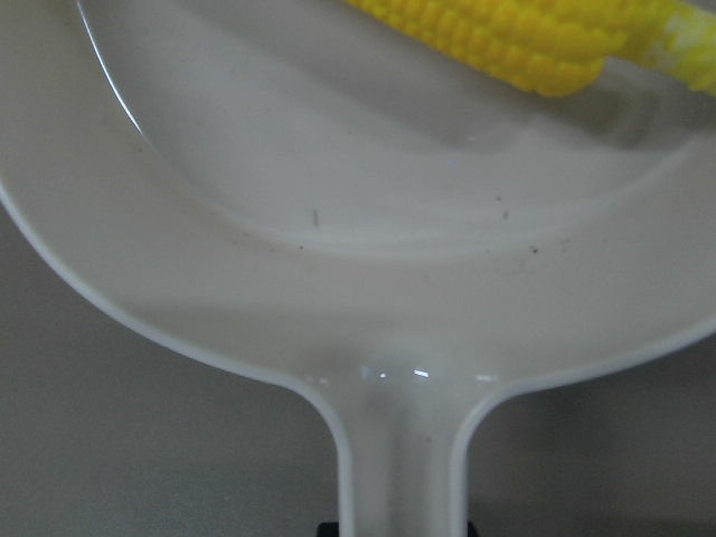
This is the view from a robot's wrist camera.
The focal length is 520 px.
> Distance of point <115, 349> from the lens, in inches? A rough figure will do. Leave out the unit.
8
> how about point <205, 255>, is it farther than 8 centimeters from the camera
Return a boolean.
True
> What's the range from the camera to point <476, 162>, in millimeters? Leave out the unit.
172
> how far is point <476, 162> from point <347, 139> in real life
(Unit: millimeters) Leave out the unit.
44
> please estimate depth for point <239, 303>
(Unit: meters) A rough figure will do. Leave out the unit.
0.16
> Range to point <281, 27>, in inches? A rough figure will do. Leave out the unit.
7
